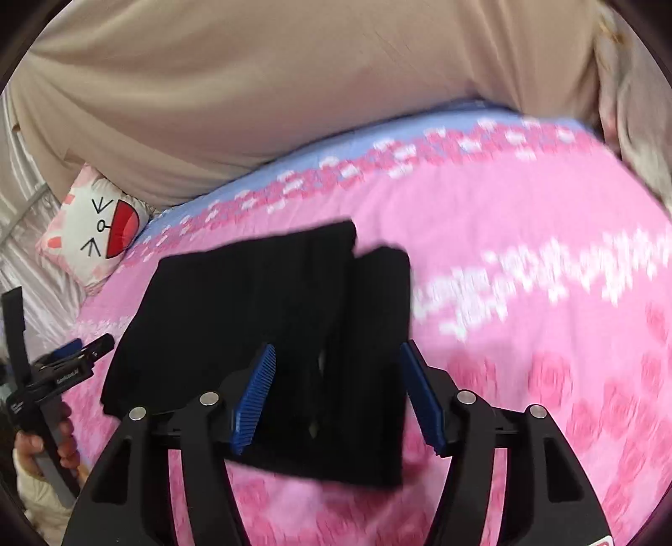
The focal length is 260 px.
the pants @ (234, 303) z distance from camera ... 20 cm
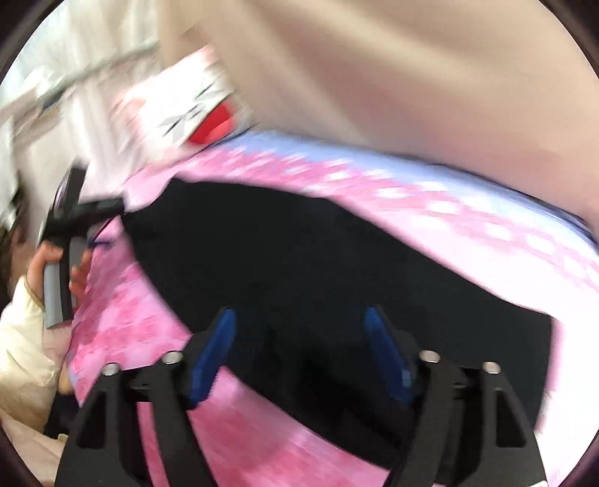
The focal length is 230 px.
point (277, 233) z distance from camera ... 29 cm
